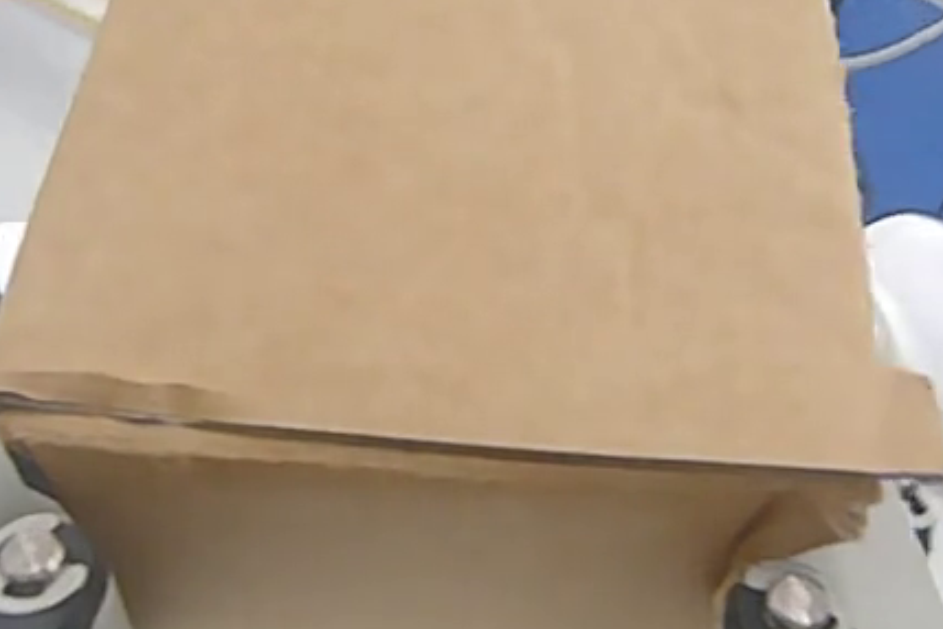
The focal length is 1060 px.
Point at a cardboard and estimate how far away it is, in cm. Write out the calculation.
Location: (434, 315)
Edge pixels: (21, 249), (872, 312)
Apparent span = √((872 − 21)² + (312 − 249)²) = 853 px
True span ≈ 7.7 cm
Depth = focal length × true span ÷ apparent span = 1060 × 7.7 ÷ 853 = 9.6 cm
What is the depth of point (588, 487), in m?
0.09
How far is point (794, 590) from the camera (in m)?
0.09
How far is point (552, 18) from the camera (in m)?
0.11
